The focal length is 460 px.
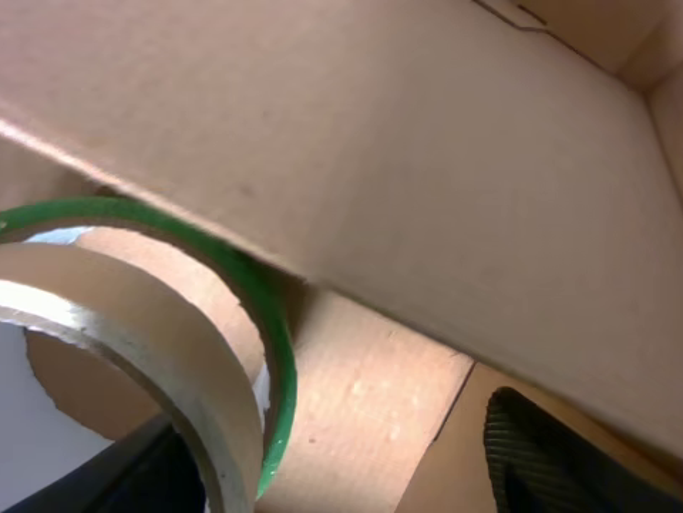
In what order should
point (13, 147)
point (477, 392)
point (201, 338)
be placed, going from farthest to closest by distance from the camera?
point (477, 392), point (13, 147), point (201, 338)

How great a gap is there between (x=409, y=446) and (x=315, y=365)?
0.163ft

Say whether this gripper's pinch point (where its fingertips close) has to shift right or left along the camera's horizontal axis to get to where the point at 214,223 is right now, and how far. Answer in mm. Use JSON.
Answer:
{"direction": "left", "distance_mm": 18}

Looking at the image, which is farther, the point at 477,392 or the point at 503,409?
the point at 477,392

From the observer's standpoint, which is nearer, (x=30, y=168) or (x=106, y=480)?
(x=106, y=480)

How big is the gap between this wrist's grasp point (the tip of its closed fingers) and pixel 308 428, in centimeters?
8.0

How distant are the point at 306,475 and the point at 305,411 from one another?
25mm

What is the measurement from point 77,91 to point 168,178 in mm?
18

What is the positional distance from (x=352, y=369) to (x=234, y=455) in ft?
0.296

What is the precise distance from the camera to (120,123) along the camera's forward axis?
6.3 cm

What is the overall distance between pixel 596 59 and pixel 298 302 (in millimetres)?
133

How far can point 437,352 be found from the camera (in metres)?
0.173

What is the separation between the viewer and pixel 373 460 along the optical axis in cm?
17.4

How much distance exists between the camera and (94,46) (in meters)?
0.068

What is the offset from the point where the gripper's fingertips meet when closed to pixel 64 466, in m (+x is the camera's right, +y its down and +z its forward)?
(-0.081, 0.026, 0.039)

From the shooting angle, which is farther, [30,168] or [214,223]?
[30,168]

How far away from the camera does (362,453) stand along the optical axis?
173 millimetres

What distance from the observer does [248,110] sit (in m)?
0.075

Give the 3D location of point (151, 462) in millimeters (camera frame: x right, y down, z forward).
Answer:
(-31, 33, 75)

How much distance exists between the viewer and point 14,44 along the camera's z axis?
0.205ft

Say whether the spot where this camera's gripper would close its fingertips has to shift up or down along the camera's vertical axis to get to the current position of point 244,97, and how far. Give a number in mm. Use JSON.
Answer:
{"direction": "up", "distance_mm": 60}

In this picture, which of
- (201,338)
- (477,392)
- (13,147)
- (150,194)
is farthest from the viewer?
(477,392)

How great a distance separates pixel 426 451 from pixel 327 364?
5.3 cm

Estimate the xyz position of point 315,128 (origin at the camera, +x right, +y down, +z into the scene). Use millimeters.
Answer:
(-4, -22, 79)

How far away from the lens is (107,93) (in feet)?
0.212

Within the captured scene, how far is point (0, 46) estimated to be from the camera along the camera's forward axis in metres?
0.061

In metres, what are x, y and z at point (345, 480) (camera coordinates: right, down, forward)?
(0.001, 0.084, 0.173)
